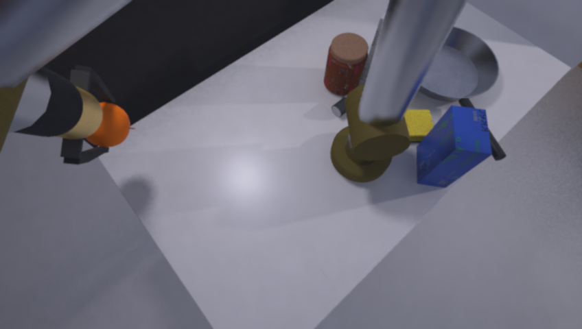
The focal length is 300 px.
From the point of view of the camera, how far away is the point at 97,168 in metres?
1.46

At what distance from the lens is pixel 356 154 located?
0.55m

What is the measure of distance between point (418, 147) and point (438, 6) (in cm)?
43.2

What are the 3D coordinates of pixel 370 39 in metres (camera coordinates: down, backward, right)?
(-0.349, -0.836, 0.221)

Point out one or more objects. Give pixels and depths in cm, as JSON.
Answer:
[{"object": "jar", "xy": [345, 63], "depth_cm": 65.4}, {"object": "box", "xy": [453, 147], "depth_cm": 51.7}]

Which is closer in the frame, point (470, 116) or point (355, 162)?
point (470, 116)

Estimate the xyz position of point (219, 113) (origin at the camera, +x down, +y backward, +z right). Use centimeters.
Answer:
(-12.4, -73.0, -17.4)

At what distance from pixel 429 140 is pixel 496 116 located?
251mm

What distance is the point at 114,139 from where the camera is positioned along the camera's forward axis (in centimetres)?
50.1

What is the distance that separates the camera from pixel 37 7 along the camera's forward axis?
16.1 cm

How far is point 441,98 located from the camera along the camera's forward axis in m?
0.73

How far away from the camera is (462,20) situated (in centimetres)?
87.1

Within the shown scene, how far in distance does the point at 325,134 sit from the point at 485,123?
317 millimetres

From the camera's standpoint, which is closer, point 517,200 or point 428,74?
point 428,74

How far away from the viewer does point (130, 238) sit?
1.32 metres

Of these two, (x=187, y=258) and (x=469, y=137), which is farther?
(x=187, y=258)

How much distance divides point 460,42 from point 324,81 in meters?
0.39

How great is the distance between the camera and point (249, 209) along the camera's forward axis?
2.072 ft
